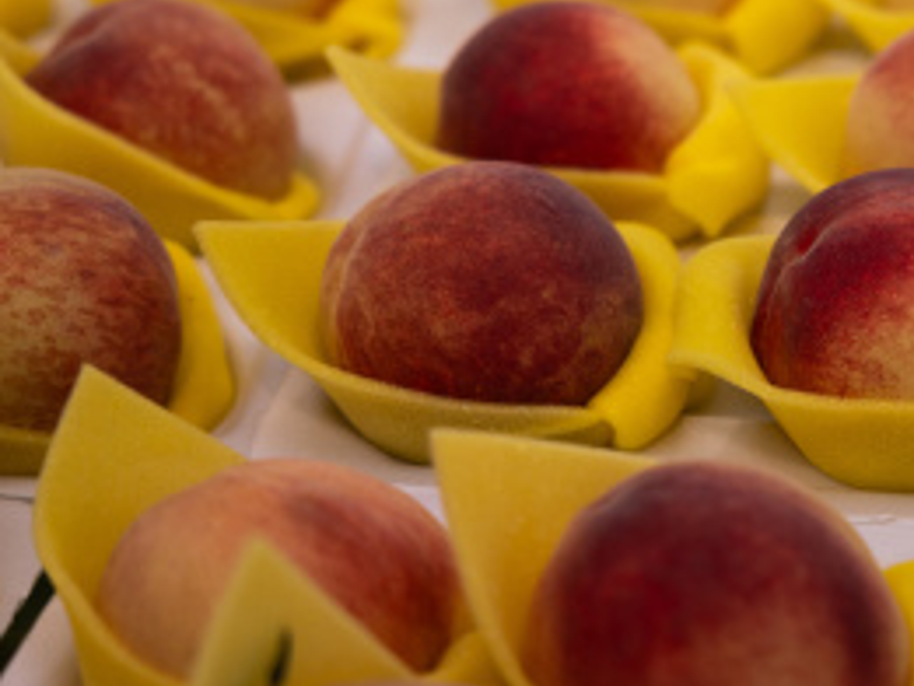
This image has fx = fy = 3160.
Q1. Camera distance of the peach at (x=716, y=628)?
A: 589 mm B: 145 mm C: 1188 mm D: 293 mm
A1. A: 589 mm

